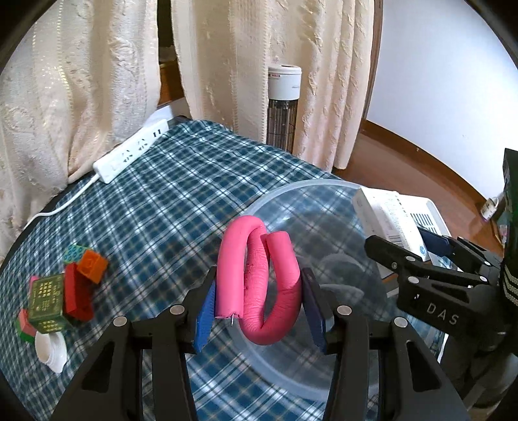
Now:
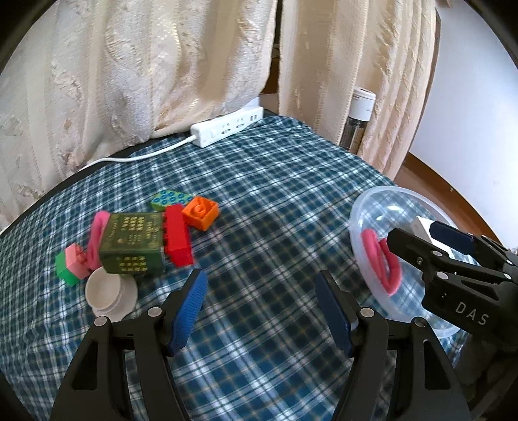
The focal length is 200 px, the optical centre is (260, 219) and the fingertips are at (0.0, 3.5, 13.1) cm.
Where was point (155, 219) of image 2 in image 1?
[59, 281]
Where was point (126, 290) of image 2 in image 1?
[56, 345]
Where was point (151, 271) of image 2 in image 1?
[68, 328]
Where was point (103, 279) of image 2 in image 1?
[44, 337]
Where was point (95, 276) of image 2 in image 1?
[38, 336]
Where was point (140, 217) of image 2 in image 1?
[49, 281]
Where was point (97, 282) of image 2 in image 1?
[40, 341]
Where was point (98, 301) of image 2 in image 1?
[46, 355]
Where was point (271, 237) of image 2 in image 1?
[149, 282]
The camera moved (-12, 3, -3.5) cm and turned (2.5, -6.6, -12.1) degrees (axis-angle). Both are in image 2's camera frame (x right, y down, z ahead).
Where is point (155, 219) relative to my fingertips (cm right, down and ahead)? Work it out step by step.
In image 1: (59, 281)
Lens distortion: too large to triangulate
Depth ≈ 19.5 cm
Right of the camera ≈ -11.3 cm
Down from the camera ≈ -0.1 cm
Offset = (right, down, depth) - fingertips = (-11.3, -0.1, 19.5) - (0.0, 3.5, 13.1) = (-11.3, -3.6, 6.4) cm
Between the fingers? no
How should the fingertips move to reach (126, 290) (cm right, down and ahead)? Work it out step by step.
In image 1: (56, 345)
Lens distortion: too large to triangulate
Depth ≈ 15.6 cm
Right of the camera ≈ -13.2 cm
Down from the camera ≈ 6.9 cm
Offset = (right, down, depth) - fingertips = (-13.2, 6.9, 15.6) - (0.0, 3.5, 13.1) = (-13.2, 3.4, 2.5) cm
Between the fingers? no
